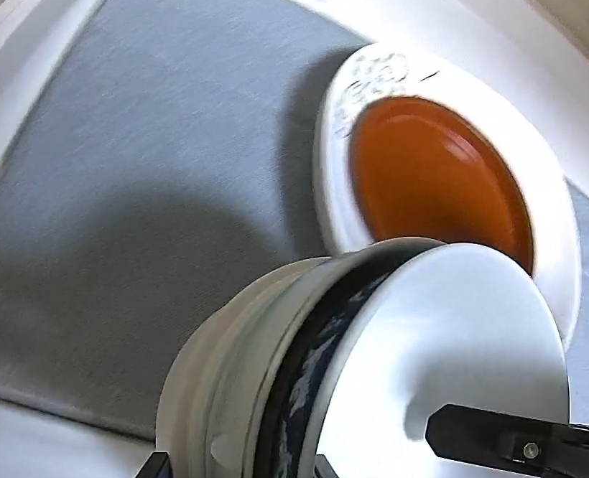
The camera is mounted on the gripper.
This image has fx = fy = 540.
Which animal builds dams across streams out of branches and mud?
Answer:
Beavers build dams across streams out of branches and mud.
how much deeper in the frame is the white plate at x=552, y=233 than the grey mat at x=131, y=161
Report lengths in centimetres. Roughly is fine. Number only.
Answer:
10
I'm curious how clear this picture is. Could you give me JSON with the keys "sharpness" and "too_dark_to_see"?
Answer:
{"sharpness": "somewhat soft", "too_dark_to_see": false}
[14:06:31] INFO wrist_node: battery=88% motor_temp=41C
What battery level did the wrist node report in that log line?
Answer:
88%
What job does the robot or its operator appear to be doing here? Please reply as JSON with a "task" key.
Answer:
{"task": "handling or moving dishes"}
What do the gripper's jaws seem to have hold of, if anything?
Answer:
a stack of dishes
